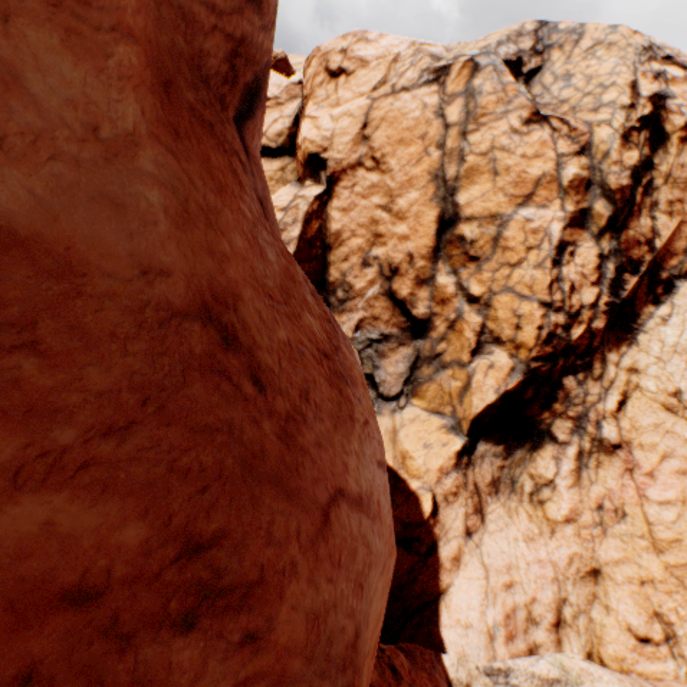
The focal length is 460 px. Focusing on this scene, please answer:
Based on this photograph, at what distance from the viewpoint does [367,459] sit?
3577 mm

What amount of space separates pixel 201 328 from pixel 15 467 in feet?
2.53

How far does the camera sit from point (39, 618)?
1.30 meters

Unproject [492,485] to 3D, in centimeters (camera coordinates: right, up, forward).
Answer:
(551, -523, 1774)

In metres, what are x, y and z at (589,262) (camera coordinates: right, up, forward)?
(9.13, 3.07, 17.33)

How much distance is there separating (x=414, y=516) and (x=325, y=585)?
47.2ft

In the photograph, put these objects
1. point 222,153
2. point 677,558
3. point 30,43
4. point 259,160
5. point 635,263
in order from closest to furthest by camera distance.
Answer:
point 30,43 → point 222,153 → point 259,160 → point 677,558 → point 635,263

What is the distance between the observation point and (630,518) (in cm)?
1677

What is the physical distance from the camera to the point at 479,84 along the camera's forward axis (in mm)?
17823

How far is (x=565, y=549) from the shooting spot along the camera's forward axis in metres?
16.4

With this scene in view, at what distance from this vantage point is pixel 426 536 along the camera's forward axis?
1533cm

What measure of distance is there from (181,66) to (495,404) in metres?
16.8

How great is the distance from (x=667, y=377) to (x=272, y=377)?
2017 cm

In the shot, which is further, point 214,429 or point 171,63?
point 171,63

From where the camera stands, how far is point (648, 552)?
53.6ft

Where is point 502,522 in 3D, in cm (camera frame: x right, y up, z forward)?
(566, -637, 1715)

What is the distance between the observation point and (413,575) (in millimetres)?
14692

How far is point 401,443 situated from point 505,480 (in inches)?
162

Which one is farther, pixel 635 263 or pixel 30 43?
pixel 635 263

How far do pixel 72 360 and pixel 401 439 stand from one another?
57.5 feet

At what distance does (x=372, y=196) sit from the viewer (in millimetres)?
19751

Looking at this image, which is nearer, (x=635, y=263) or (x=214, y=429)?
(x=214, y=429)

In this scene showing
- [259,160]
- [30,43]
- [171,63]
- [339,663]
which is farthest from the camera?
[259,160]
